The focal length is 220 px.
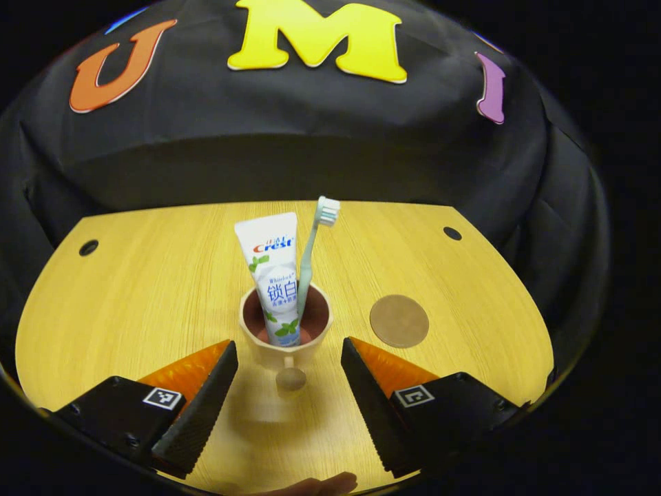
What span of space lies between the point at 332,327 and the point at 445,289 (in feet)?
0.689

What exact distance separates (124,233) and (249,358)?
0.391m

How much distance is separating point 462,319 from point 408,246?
0.614ft

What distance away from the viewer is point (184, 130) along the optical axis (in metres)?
0.295

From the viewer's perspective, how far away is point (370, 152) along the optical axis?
431 mm

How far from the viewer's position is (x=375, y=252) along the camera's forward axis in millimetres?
378

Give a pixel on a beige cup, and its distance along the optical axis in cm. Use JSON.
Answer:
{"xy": [275, 353], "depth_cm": 14.5}

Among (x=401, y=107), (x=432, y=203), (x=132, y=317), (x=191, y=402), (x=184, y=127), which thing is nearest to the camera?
(x=191, y=402)

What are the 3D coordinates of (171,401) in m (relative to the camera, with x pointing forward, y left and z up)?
(0.048, 0.058, -0.069)

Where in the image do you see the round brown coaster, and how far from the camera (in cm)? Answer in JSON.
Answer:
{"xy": [399, 321], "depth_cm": 27.0}

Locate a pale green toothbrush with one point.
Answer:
[306,275]

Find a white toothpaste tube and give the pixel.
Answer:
(271, 264)

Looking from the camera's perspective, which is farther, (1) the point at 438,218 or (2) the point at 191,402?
(1) the point at 438,218

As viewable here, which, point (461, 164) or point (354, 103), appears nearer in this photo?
point (354, 103)

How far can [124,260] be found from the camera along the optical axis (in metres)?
0.253

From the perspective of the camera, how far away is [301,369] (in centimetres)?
20.0

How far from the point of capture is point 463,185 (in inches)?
20.72

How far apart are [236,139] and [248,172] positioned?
3.39 inches

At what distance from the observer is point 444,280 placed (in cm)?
34.7

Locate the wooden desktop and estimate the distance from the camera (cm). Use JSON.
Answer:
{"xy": [144, 303], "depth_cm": 20.9}

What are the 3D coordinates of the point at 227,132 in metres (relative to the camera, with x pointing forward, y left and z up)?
(0.330, 0.183, 0.252)

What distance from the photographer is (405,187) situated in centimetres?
52.2
